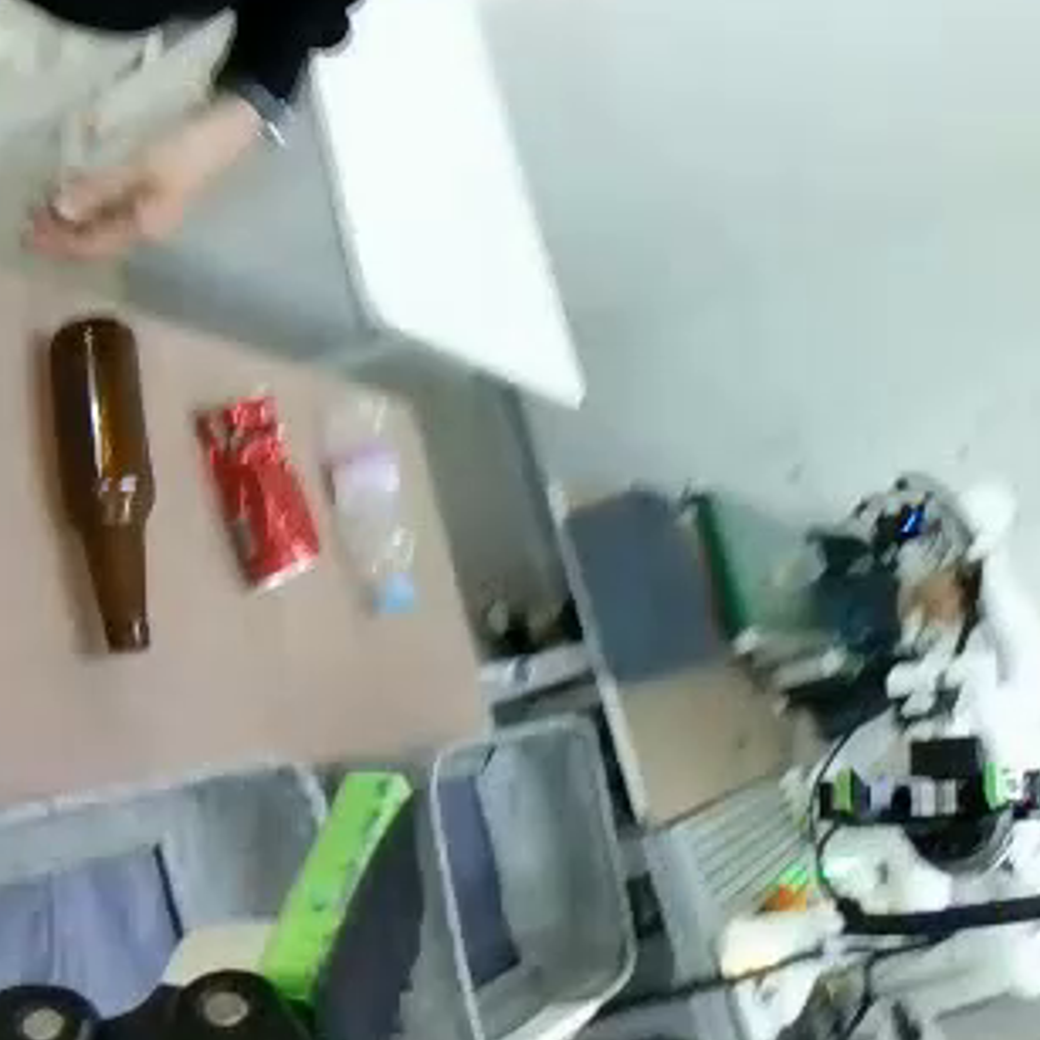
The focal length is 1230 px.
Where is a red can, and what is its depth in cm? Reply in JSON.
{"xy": [259, 496], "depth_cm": 79.1}
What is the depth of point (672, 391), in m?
3.901
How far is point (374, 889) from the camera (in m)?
0.126
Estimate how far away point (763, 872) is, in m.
2.329
